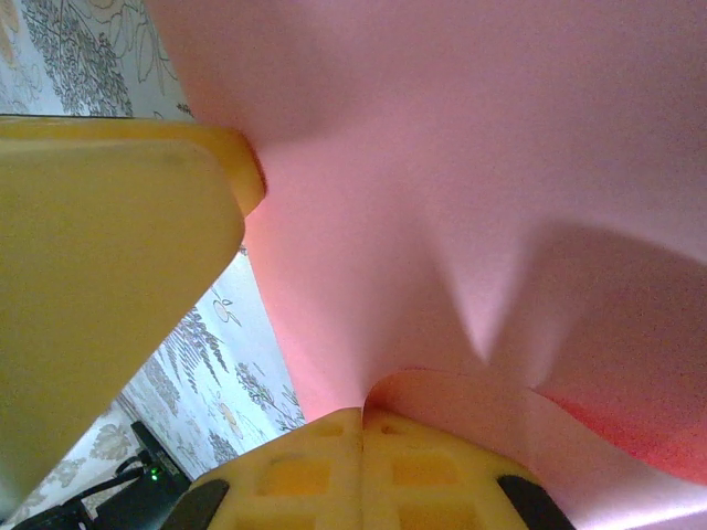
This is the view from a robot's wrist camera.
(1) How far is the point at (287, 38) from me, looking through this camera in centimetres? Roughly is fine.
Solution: 6 centimeters
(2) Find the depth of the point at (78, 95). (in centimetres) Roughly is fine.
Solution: 15 centimeters
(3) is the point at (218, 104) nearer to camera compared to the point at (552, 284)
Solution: no
